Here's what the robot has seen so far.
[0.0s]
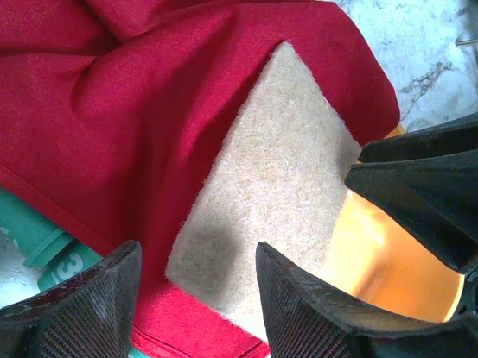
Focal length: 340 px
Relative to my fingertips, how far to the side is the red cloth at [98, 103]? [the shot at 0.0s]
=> 5.1 centimeters left, roughly.
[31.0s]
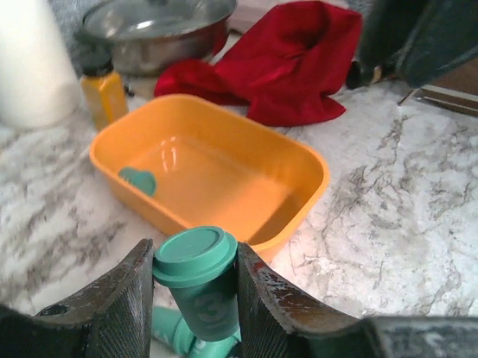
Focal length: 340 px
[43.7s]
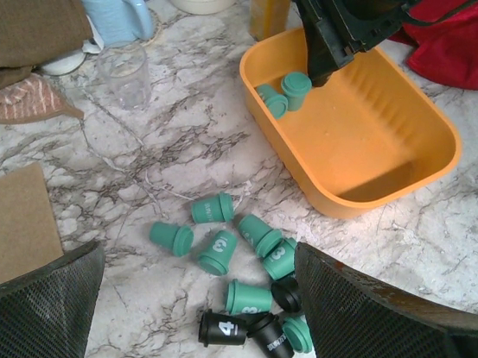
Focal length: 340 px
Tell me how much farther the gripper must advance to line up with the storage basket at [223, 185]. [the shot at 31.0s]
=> About 20.4 centimeters along the axis.
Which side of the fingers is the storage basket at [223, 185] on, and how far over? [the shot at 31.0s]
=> Maybe 3.3 centimeters right.
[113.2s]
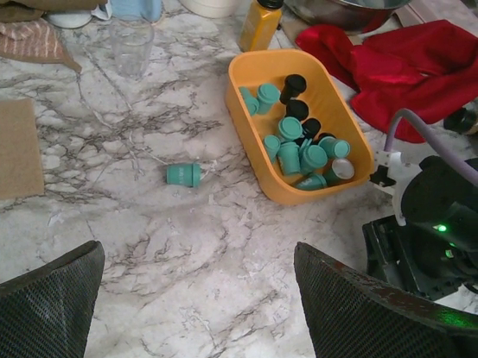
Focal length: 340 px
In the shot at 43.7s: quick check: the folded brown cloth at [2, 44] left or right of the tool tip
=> I'd say left.
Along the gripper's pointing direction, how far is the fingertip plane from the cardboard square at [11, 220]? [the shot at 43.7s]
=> The cardboard square at [11, 220]: 17.2 centimeters.
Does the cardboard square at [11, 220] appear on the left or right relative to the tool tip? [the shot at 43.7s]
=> Pretty sure it's left.
